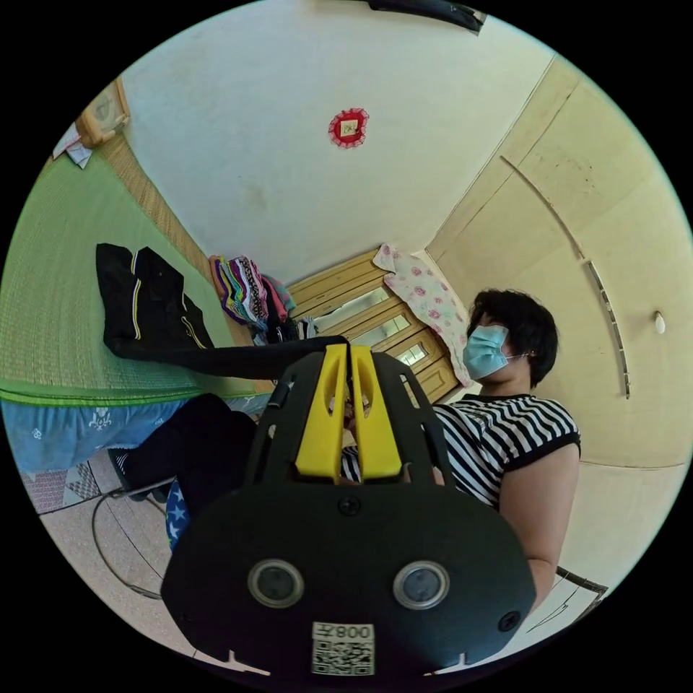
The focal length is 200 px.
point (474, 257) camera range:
8.0 ft
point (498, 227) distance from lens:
6.1 ft
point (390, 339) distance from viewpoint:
7.0 ft
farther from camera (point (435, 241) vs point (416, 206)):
Point (435, 241)
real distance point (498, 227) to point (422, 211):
3.4 ft
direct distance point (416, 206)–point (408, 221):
0.9 ft
